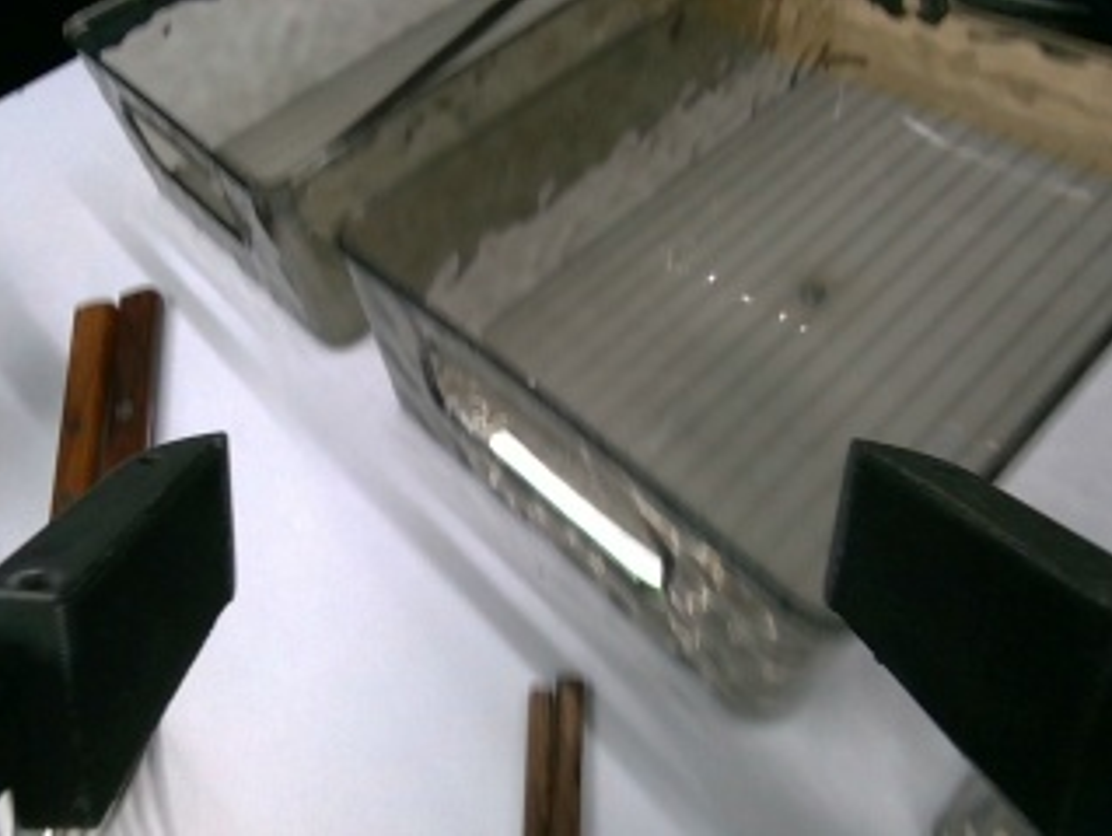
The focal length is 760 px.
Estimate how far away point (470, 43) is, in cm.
37.7
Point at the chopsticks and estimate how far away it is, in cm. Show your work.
Pixel: (554, 760)
Edge pixels: (526, 755), (582, 755)
Size in the image = 582 - 526 = 56 px
Real size ≈ 1.4 cm
Distance from the camera = focal length * real size / size in the image = 760 * 1.4 / 56 = 19.0 cm
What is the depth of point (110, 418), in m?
0.269
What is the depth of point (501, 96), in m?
0.252
